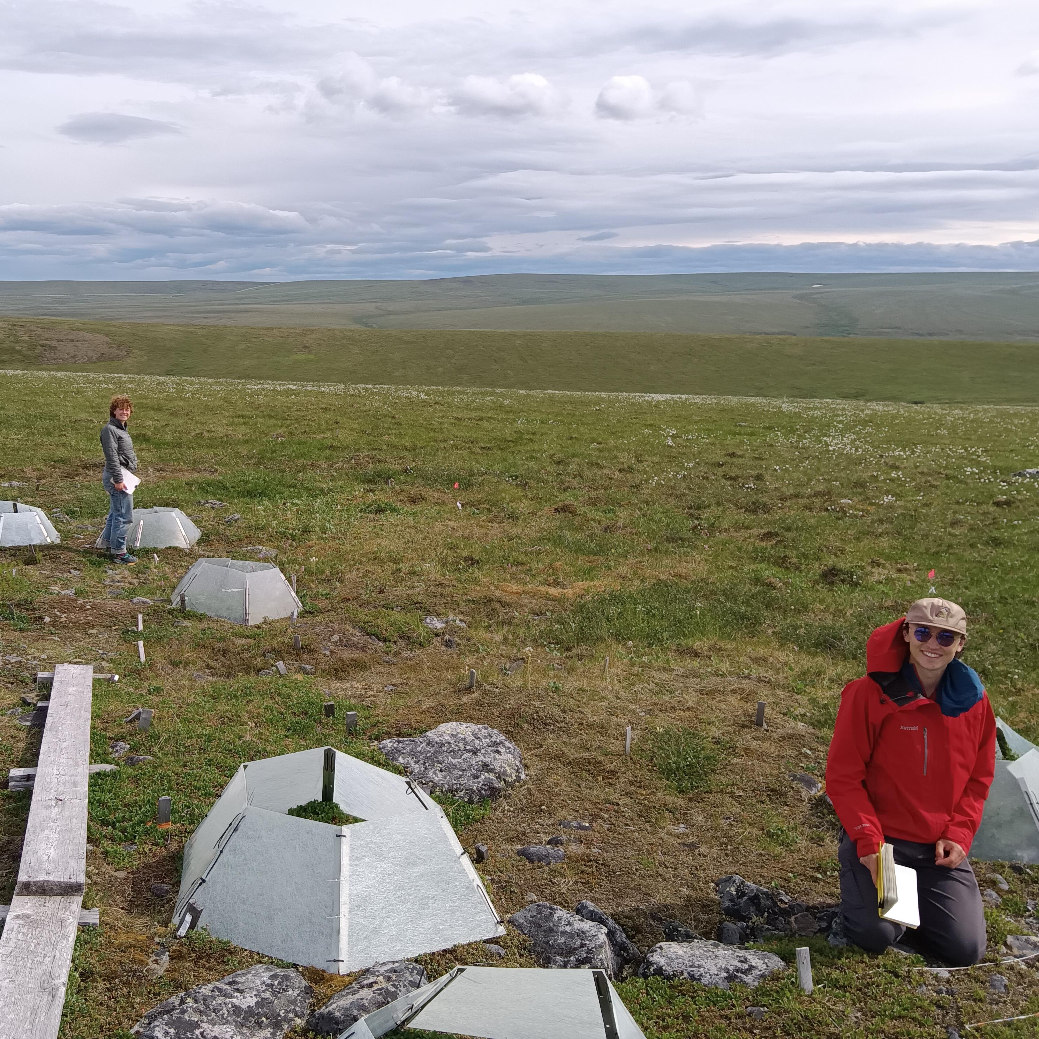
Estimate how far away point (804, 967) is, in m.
6.184
